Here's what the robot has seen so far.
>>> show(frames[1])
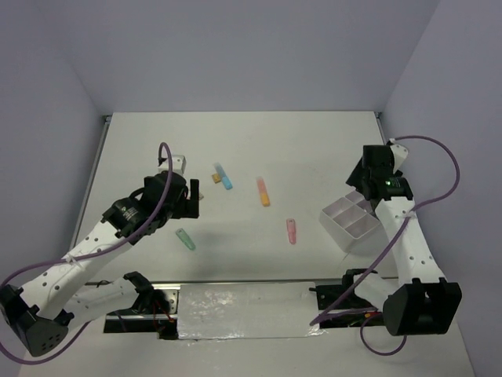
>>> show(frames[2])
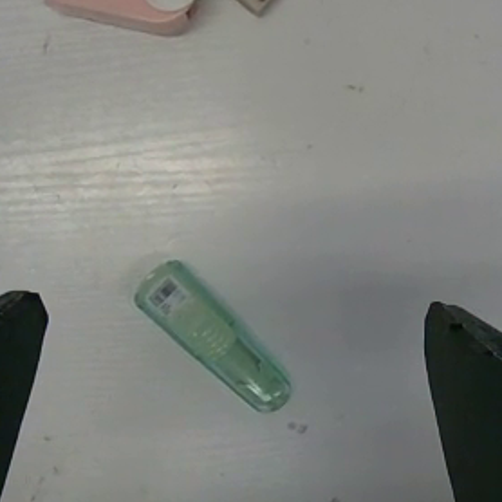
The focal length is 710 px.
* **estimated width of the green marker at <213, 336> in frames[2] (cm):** 2.4
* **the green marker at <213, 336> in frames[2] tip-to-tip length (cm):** 8.5
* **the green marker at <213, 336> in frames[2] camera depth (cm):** 31.8
